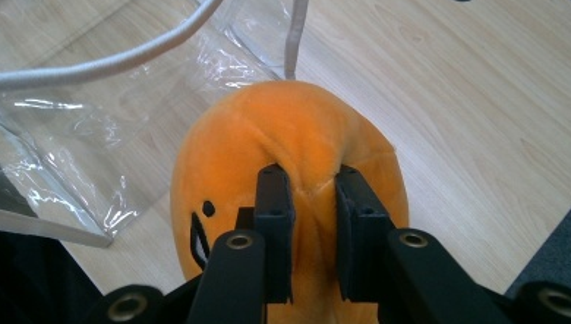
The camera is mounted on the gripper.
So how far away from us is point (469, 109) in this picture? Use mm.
351 mm

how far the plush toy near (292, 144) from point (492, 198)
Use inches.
12 in

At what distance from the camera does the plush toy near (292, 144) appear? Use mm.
107 mm

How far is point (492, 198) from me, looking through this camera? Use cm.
33 cm

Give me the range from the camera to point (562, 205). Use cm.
33 cm

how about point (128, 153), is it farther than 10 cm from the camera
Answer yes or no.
yes

